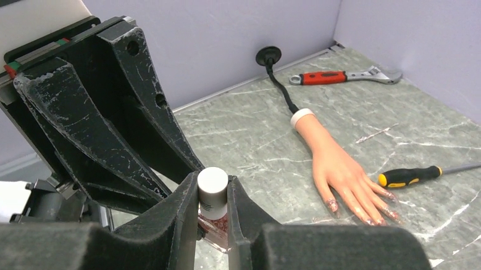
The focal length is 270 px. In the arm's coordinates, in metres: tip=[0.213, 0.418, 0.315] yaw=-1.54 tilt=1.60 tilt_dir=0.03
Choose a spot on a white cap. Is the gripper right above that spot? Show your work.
White cap: at (212, 177)
Spot straight below the gripper: (213, 180)
Error right in the image: about 0.003 m
Error up in the image: about -0.007 m
Image right, in the arm's axes = (cos(yaw), sin(yaw)) = (cos(-1.54), sin(-1.54)) = (0.031, -1.000)
Image up, in the arm's axes = (-sin(yaw), cos(yaw)) = (1.000, 0.031)
Move = error right * image right + error up * image up = 0.003 * (0.031, -1.000) + (-0.007) * (1.000, 0.031) = (-0.007, -0.003) m
Goal = tip + move = (0.213, 0.418) + (-0.007, -0.003) = (0.206, 0.415) m
Distance to move = sqrt((-0.007)^2 + (-0.003)^2) = 0.008 m
Lined up (within 0.02 m)? 0.008 < 0.02, so yes
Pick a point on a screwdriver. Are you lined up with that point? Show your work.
Screwdriver: at (396, 178)
Spot straight below the gripper: (213, 180)
Error right in the image: about 0.252 m
Error up in the image: about 0.168 m
Image right, in the arm's axes = (cos(yaw), sin(yaw)) = (cos(-1.54), sin(-1.54)) = (0.031, -1.000)
Image up, in the arm's axes = (-sin(yaw), cos(yaw)) = (1.000, 0.031)
Move = error right * image right + error up * image up = 0.252 * (0.031, -1.000) + 0.168 * (1.000, 0.031) = (0.176, -0.247) m
Goal = tip + move = (0.213, 0.418) + (0.176, -0.247) = (0.389, 0.171) m
Distance to move = sqrt(0.176^2 + (-0.247)^2) = 0.303 m
Lined up (within 0.02 m)? 0.303 >= 0.02, so no
